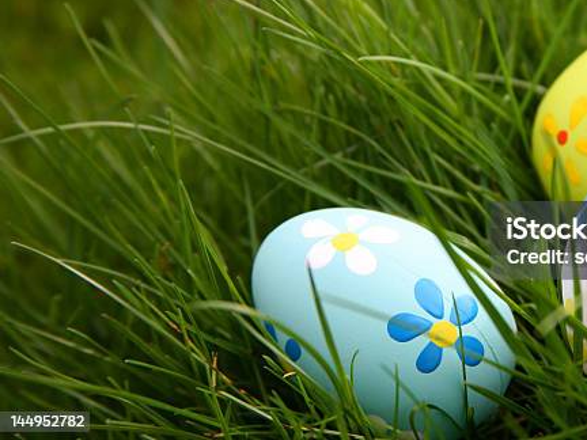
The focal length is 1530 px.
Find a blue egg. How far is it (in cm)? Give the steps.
Pixel: (385, 317)
Edges: (271, 235), (502, 393)
Apparent span = sqrt((502 - 271)^2 + (393 - 235)^2) = 280 px
Real span ≈ 5.6 cm
Depth = focal length * real span / apparent span = 1530 * 5.6 / 280 = 30.6 cm
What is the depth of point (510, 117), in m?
0.359
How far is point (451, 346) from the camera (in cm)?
30.3
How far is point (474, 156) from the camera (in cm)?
35.1
